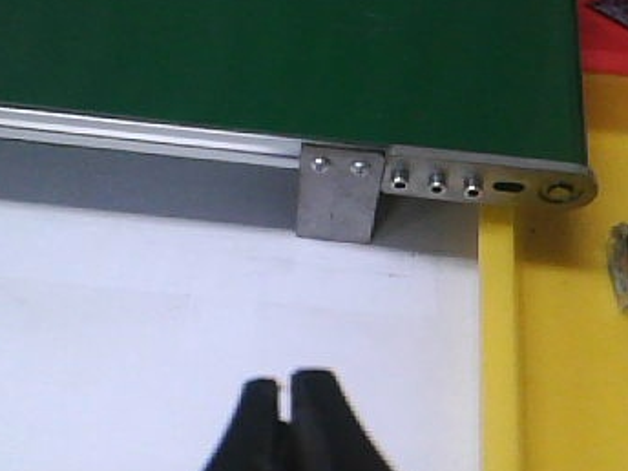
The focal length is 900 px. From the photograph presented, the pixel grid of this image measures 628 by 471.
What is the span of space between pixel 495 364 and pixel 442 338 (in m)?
0.04

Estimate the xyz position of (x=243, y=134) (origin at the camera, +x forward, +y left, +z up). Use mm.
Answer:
(347, 27, 39)

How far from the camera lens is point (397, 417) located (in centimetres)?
36.5

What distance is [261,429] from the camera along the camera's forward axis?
0.10 metres

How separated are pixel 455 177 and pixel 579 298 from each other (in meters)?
0.09

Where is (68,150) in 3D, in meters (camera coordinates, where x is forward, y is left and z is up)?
(0.423, 0.117, 0.040)

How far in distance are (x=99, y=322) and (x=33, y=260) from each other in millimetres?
44

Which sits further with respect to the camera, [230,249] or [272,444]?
[230,249]

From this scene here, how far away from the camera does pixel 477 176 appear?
348 millimetres

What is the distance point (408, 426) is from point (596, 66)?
188 millimetres

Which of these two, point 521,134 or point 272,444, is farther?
point 521,134

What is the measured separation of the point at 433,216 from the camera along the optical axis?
1.356ft

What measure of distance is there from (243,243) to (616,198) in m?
0.17

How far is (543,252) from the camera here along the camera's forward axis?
40.2cm

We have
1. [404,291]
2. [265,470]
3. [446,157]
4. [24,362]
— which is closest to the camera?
[265,470]

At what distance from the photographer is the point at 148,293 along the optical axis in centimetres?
38.7

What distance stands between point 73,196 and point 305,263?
112mm

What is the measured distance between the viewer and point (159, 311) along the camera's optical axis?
0.38 m

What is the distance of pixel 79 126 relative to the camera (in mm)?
349

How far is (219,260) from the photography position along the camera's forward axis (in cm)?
39.7

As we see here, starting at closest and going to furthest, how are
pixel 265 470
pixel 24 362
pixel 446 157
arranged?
pixel 265 470 < pixel 446 157 < pixel 24 362

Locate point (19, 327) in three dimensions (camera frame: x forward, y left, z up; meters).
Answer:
(0.376, 0.124, -0.039)

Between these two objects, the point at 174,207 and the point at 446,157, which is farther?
the point at 174,207
